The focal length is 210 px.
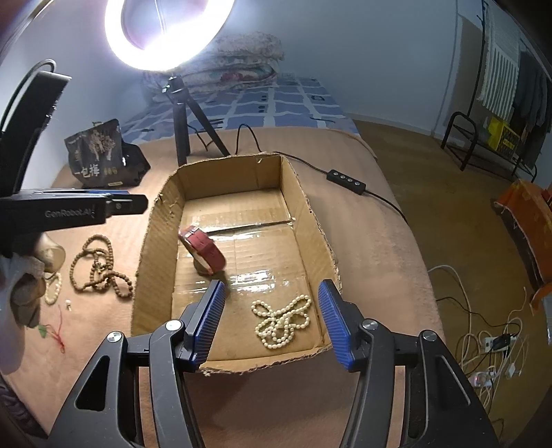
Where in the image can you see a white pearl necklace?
(281, 320)

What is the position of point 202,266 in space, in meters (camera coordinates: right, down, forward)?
(-0.078, 0.043, 0.231)

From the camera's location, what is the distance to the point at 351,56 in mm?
1045

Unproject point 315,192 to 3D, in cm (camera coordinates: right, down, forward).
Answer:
(7.1, -5.9, 33.1)

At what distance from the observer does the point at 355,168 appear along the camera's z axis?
1.256 ft

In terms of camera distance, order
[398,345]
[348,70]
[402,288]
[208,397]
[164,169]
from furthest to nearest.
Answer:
[348,70] > [164,169] > [402,288] > [208,397] > [398,345]

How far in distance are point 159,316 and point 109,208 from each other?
0.119 metres

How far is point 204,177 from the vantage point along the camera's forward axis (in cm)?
30.1

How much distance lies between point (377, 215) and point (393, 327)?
0.171 m

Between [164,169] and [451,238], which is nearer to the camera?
[164,169]

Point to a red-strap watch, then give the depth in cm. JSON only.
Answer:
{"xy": [204, 249], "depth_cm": 19.9}

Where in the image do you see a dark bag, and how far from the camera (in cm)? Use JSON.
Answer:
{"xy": [100, 155], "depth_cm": 32.3}

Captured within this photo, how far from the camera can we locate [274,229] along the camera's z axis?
275 mm

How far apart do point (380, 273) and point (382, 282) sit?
13mm

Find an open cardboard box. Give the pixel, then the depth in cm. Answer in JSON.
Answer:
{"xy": [312, 220], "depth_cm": 21.4}

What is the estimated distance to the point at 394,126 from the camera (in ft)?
4.606

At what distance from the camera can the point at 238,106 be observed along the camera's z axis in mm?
700

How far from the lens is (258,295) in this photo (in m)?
0.215

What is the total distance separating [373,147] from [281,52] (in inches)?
30.44

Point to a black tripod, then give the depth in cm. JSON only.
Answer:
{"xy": [181, 114], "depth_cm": 29.8}

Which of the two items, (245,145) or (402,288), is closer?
(402,288)

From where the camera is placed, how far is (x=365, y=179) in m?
0.362

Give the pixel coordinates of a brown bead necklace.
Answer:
[100, 269]
